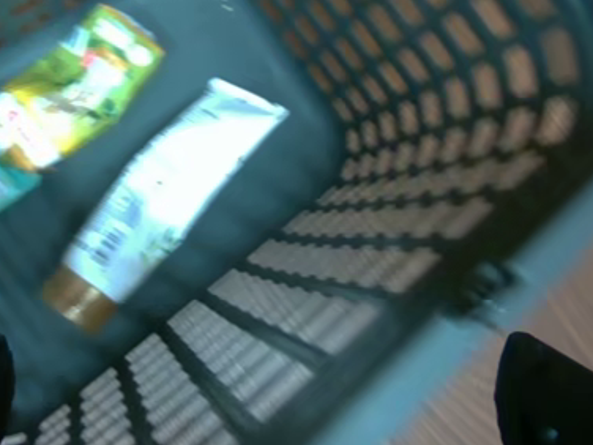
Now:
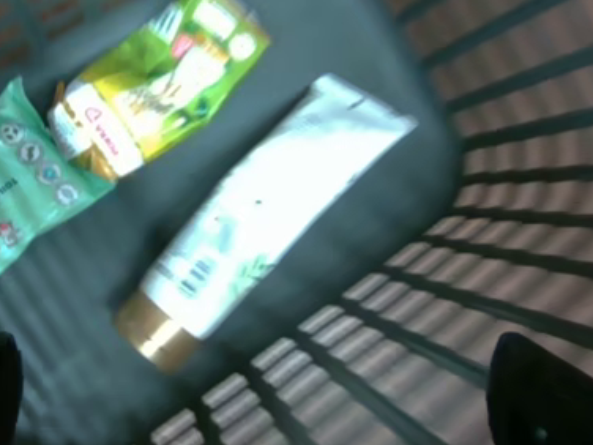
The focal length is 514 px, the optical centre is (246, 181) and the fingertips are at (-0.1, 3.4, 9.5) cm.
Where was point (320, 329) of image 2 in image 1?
[223, 286]
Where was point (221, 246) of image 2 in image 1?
[129, 221]
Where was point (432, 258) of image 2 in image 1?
[320, 219]
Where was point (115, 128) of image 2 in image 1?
[32, 128]
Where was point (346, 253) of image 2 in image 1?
[245, 225]
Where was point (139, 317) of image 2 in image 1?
[62, 286]
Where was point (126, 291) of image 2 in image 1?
[50, 265]
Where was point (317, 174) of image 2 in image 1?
[209, 154]
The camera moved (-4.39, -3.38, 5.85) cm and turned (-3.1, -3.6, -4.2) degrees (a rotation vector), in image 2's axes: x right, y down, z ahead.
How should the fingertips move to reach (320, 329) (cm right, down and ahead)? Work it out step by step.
Match in image 1: (223, 286)
Lens distortion: small
With the camera's turn undone = (223, 286) rotated by (3.1, 3.6, 4.2) degrees = (249, 256)
Disparity in y = 256 - 329 = -73 px
Pixels from centre = 256 - 181 = 75 px
Depth = (focal length * move down - pixels from centre * move ahead) / disparity = (514 * (-3.38) - 75 * 5.85) / (-73) = (-1737.32 - 438.75) / (-73) = -2176.07 / (-73) = 29.8 cm
Right of the camera = (x - centre x) * depth / focal length = (320 - 246) * 29.8 / 514 = 4.3 cm
Down from the camera = (y - centre y) * depth / focal length = (329 - 181) * 29.8 / 514 = 8.6 cm
From the fingertips = (right, down, depth) - fingertips = (4.3, 8.6, 29.8) - (-0.1, 3.4, 9.5) = (4.4, 5.2, 20.3) cm
Between the fingers? no
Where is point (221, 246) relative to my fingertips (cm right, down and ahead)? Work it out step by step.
Match in image 1: (129, 221)
Lens distortion: small
With the camera's turn undone = (129, 221) rotated by (3.1, 3.6, 4.2) degrees = (161, 185)
Disparity in y = 185 - 246 = -61 px
Pixels from centre = 185 - 181 = 4 px
Depth = (focal length * move down - pixels from centre * move ahead) / disparity = (514 * (-3.38) - 4 * 5.85) / (-61) = (-1737.32 - 23.4) / (-61) = -1760.72 / (-61) = 28.9 cm
Right of the camera = (x - centre x) * depth / focal length = (221 - 246) * 28.9 / 514 = -1.4 cm
Down from the camera = (y - centre y) * depth / focal length = (246 - 181) * 28.9 / 514 = 3.7 cm
From the fingertips = (right, down, depth) - fingertips = (-1.4, 3.7, 28.9) - (-0.1, 3.4, 9.5) = (-1.3, 0.3, 19.4) cm
Between the fingers? no
